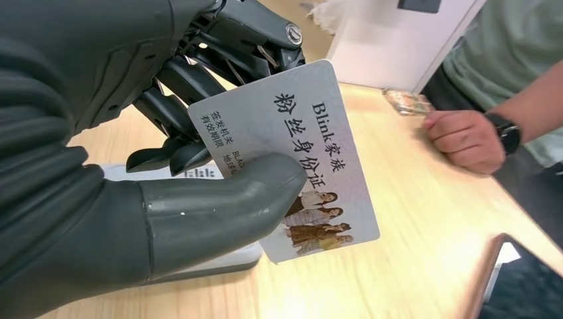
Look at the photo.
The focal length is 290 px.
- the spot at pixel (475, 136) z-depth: 455 millimeters
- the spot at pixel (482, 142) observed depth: 455 millimeters
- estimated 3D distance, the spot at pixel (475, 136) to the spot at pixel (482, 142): 14 millimeters
